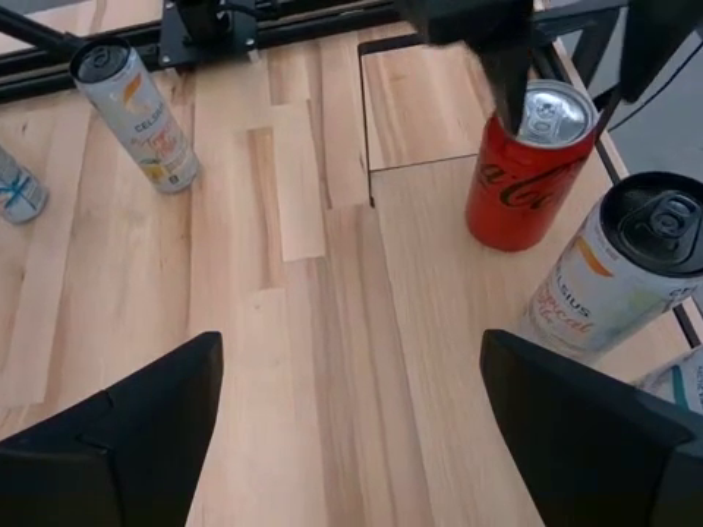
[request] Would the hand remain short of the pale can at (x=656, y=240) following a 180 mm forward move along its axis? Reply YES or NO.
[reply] NO.
